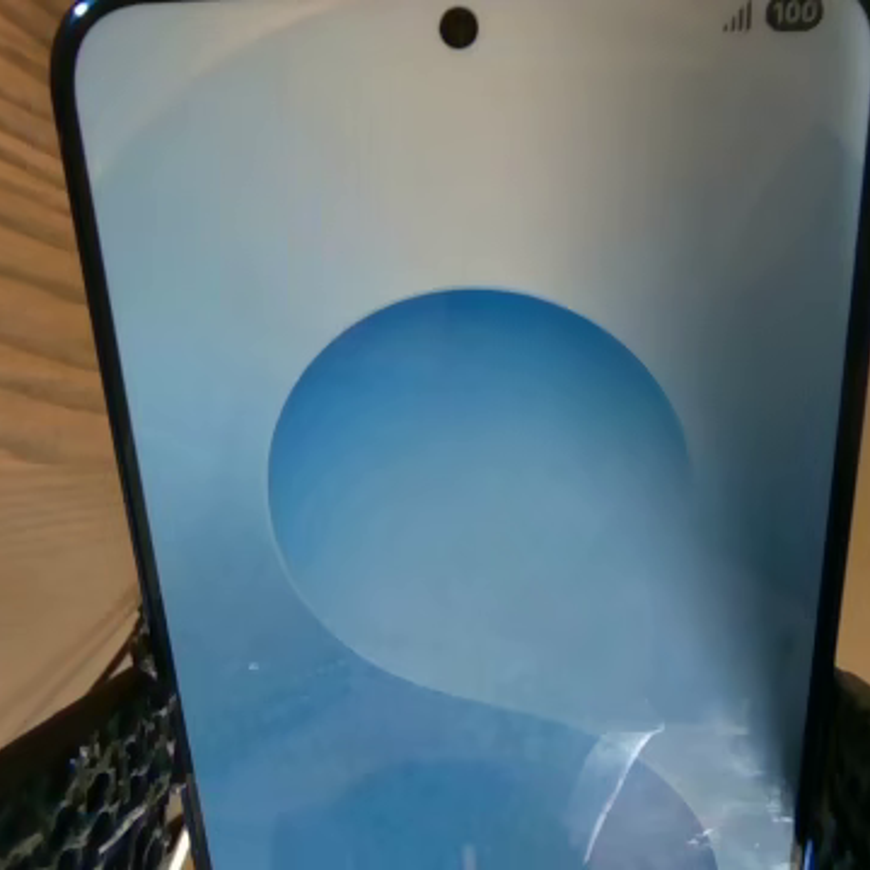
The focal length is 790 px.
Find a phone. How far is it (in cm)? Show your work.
Pixel: (482, 230)
Endpoints: (114, 434), (856, 434)
Apparent size = 856 - 114 = 742 px
True size ~ 7.6 cm
Depth = focal length * true size / apparent size = 790 * 7.6 / 742 = 8.1 cm
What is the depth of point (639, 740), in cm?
8.9
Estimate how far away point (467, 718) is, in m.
0.090
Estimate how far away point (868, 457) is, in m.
0.842
